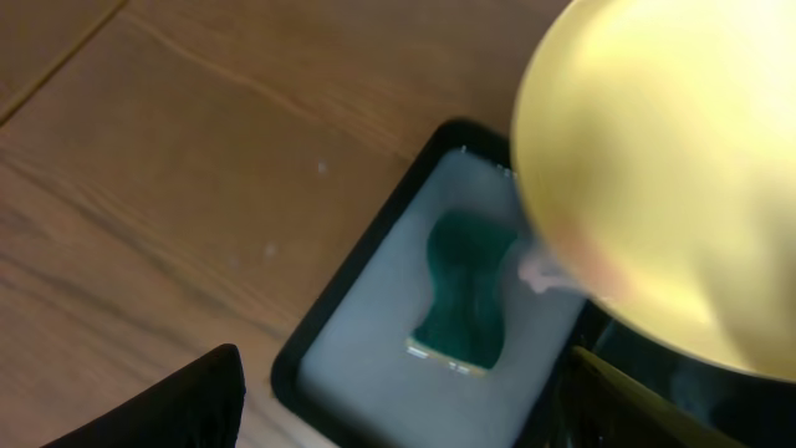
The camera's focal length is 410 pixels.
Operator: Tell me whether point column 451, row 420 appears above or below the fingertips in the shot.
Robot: In the shot, point column 451, row 420 is below the fingertips.
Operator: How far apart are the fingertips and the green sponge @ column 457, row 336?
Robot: From the end effector fingertips to the green sponge it is 211 mm.
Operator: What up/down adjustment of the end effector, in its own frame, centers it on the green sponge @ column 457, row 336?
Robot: The up/down move of the end effector in its own frame that lines it up with the green sponge @ column 457, row 336 is 132 mm down.
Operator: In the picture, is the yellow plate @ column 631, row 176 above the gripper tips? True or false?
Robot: True.
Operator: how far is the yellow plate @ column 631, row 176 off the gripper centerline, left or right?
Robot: To line the gripper up with the yellow plate, it needs to move 121 mm to the right.
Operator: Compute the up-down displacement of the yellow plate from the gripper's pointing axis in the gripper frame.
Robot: The gripper's vertical error to the yellow plate, expressed in its own frame, is 2 mm up.
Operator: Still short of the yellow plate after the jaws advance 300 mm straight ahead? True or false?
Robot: false
